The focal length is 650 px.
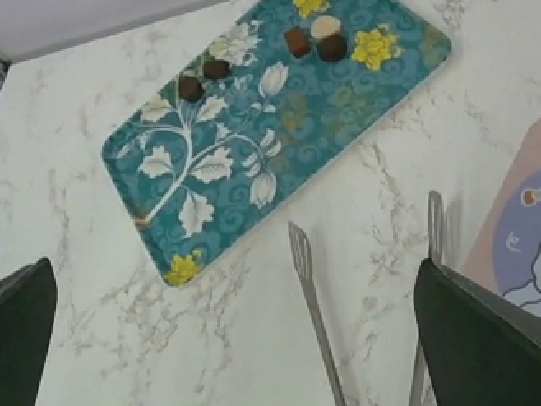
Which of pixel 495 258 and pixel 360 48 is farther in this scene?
pixel 360 48

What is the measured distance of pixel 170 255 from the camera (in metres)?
0.695

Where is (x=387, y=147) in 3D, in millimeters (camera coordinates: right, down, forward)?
(113, -55, 631)

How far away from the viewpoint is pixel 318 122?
67.8 centimetres

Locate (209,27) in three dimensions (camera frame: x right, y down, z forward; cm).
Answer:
(-8.1, -23.4, 84.6)

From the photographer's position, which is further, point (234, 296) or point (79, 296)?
point (79, 296)

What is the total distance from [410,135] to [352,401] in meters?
0.254

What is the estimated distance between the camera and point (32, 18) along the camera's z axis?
0.986 meters

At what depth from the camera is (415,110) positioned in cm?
63.4

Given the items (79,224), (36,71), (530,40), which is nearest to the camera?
(530,40)

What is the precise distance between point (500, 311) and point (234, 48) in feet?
2.363

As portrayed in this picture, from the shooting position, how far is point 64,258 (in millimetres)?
779

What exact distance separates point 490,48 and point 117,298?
0.467 m

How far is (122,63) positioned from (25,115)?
0.619 feet

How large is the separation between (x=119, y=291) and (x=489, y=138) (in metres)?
0.418

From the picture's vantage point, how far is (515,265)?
463 millimetres

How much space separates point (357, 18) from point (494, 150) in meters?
0.236

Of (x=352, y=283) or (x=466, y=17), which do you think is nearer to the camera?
(x=352, y=283)

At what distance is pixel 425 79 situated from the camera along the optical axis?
642 millimetres

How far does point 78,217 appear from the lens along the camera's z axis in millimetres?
802

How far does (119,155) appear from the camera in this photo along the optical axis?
81.0 centimetres

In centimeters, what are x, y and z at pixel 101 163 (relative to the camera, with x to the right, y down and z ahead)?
(-22.1, -5.2, 82.8)

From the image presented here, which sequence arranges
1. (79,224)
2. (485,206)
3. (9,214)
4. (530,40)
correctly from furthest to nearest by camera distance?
(9,214), (79,224), (530,40), (485,206)
